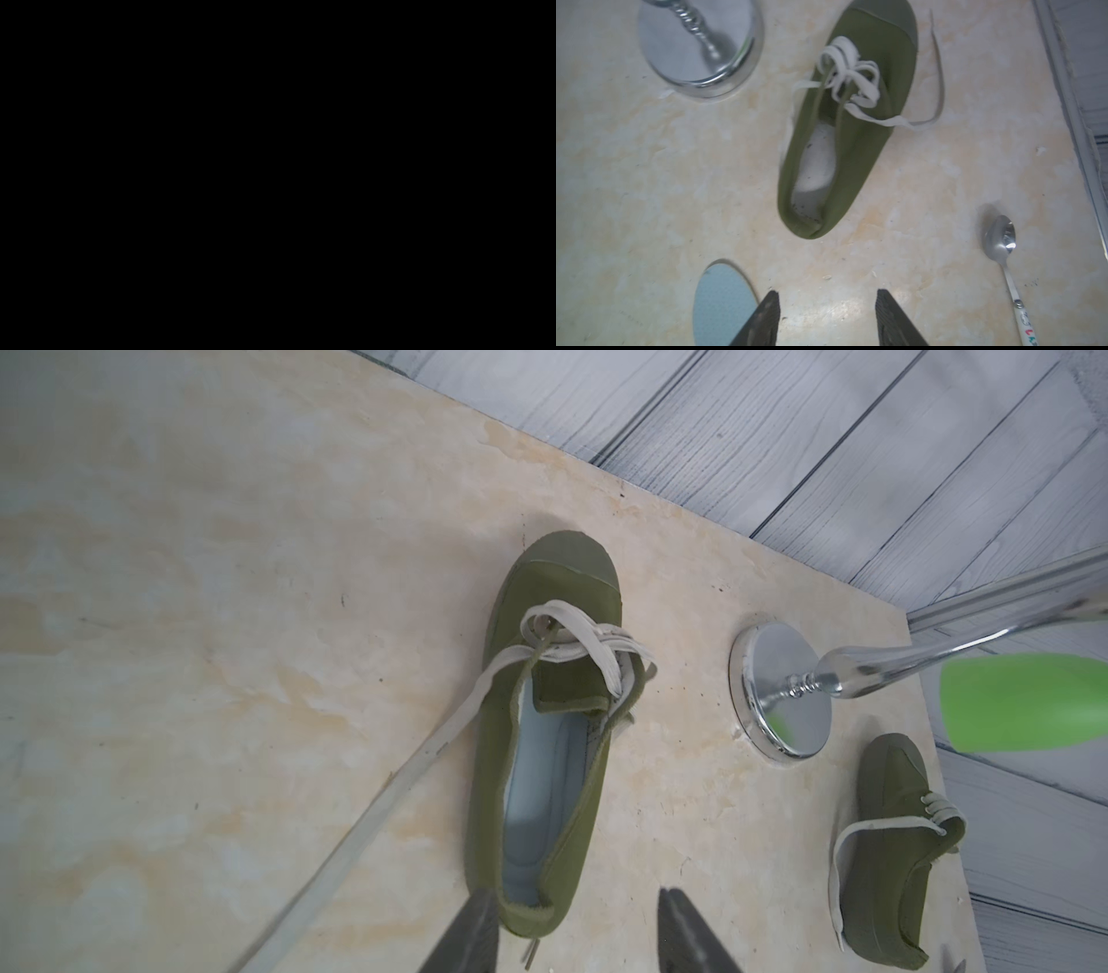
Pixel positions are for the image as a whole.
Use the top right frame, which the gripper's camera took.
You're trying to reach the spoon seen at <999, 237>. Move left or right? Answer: right
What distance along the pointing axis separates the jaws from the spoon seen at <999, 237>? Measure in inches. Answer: 4.1 inches
